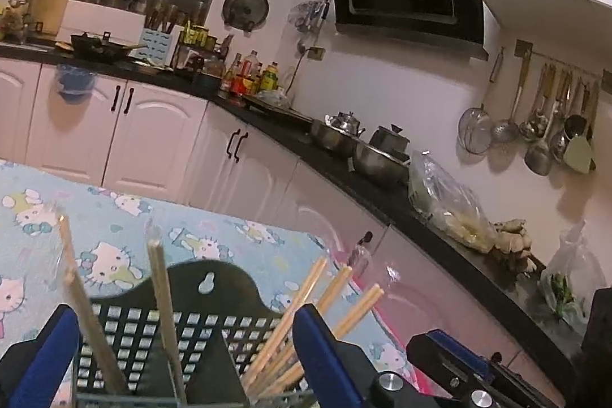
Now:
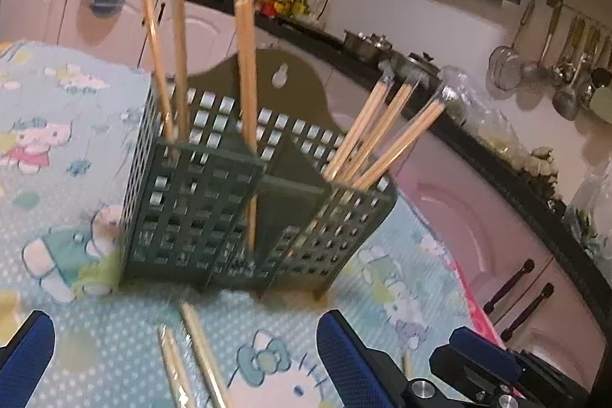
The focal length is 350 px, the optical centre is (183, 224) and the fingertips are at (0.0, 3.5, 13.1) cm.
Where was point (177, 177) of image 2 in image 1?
out of view
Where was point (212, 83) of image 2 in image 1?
[136, 300]
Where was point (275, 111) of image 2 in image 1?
[204, 314]
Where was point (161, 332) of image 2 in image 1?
out of view
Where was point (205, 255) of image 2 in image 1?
out of view
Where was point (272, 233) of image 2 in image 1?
out of view
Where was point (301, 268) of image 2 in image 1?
out of view
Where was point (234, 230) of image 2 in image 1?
out of view
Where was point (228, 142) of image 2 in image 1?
[155, 356]
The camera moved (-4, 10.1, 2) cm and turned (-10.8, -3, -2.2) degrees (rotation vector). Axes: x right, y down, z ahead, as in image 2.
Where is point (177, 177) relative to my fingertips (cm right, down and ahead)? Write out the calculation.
Match in image 1: out of view, so can't triangulate
Depth by eye ≈ 18.5 cm
Right of the camera = (x − centre x) × depth / focal length = (177 − 183) × 18.5 / 350 = -0.3 cm
Down from the camera = (y − centre y) × depth / focal length = (177 − 224) × 18.5 / 350 = -2.5 cm
From the fingertips = (right, down, depth) − fingertips = (-0.3, -2.5, 18.5) − (0.0, 3.5, 13.1) = (-0.3, -6.0, 5.4) cm
Between the fingers? no
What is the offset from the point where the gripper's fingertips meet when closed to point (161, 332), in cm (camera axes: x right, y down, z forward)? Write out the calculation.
Match in image 1: out of view, so can't triangulate
Depth by eye ≈ 20.8 cm
Right of the camera ≈ -1.3 cm
Down from the camera ≈ 6.7 cm
From the fingertips = (right, down, depth) − fingertips = (-1.3, 6.7, 20.8) − (0.0, 3.5, 13.1) = (-1.3, 3.2, 7.7) cm
Between the fingers? no
